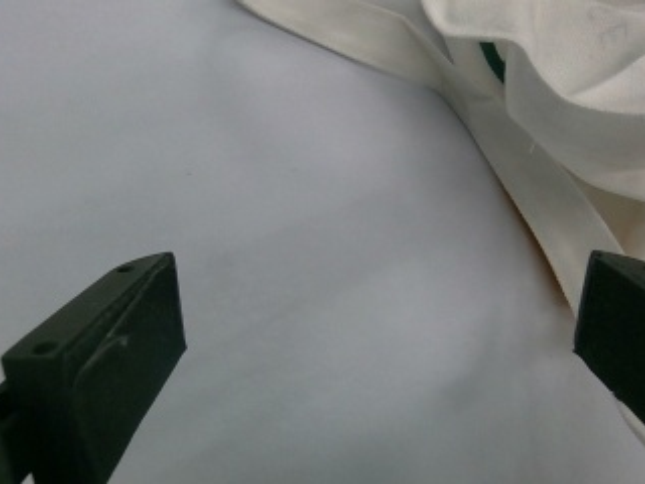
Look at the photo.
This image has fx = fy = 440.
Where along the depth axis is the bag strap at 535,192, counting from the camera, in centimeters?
17cm from the camera.
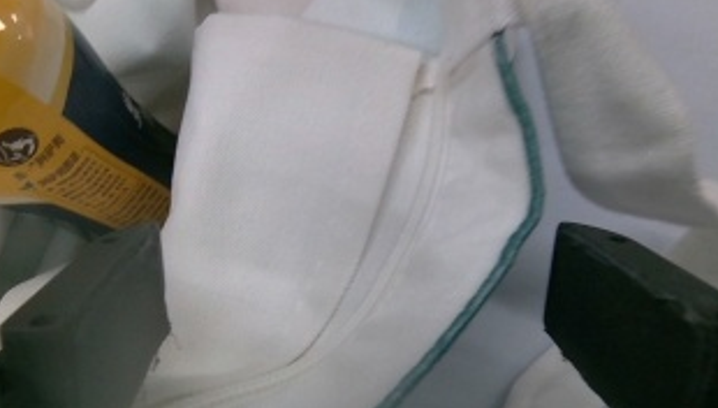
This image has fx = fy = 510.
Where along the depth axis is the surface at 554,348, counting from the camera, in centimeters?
18cm from the camera.
